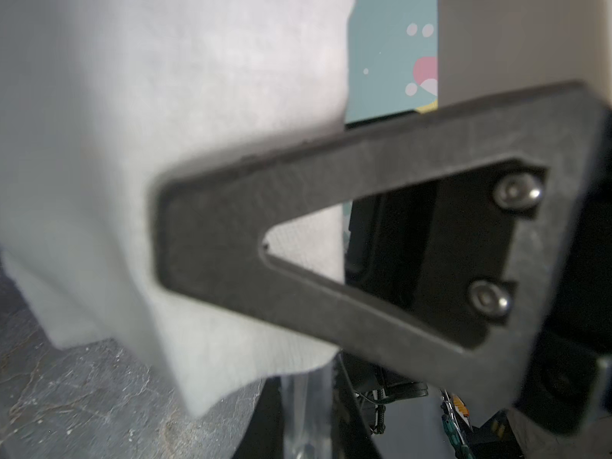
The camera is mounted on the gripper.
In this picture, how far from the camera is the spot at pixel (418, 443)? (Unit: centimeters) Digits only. 51.2
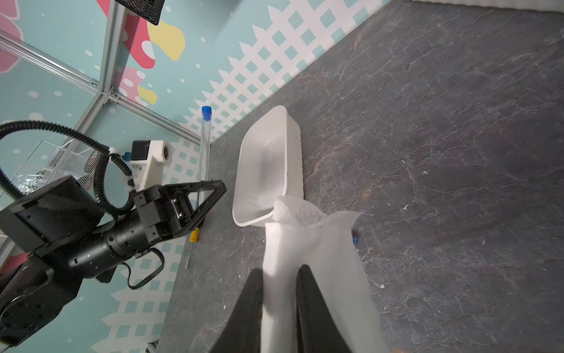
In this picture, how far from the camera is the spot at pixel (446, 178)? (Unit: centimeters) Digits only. 23.2
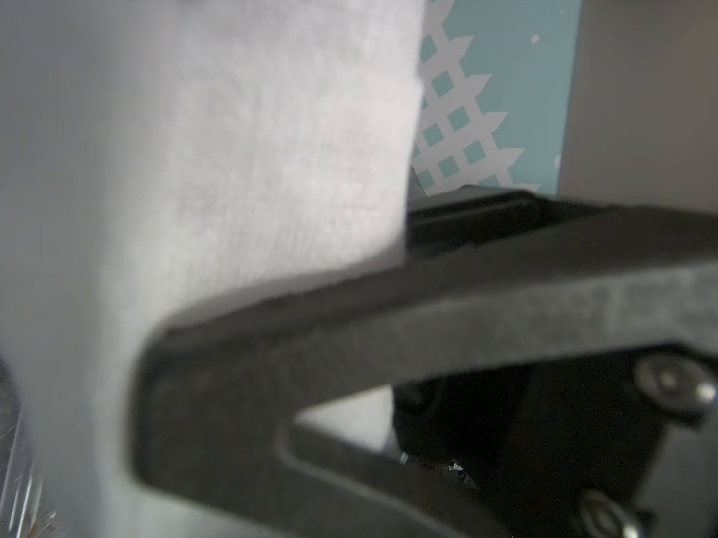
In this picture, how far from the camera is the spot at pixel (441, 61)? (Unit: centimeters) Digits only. 54.4
